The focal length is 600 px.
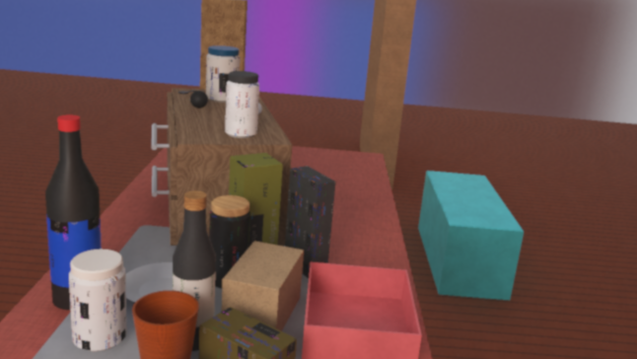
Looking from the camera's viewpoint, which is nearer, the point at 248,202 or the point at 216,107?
the point at 248,202

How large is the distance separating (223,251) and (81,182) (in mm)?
252

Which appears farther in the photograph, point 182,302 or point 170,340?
point 182,302

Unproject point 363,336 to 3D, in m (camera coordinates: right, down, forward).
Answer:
(0.064, 0.224, 0.864)

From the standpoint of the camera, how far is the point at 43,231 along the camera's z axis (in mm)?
2522

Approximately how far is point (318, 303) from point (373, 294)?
10.1cm

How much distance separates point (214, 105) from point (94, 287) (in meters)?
0.658

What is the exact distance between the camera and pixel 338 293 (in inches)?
41.60

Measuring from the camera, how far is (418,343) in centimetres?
86.5

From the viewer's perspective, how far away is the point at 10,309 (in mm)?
1988

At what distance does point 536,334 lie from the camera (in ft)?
6.819

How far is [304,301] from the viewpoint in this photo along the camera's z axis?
1.033m

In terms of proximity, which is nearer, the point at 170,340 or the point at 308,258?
the point at 170,340

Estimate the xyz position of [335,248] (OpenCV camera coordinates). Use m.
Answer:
(0.035, 0.140, 1.233)

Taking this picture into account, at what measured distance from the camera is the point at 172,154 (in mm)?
1107

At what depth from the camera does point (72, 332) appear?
34.20 inches

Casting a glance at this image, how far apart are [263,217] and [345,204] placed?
39.6 cm
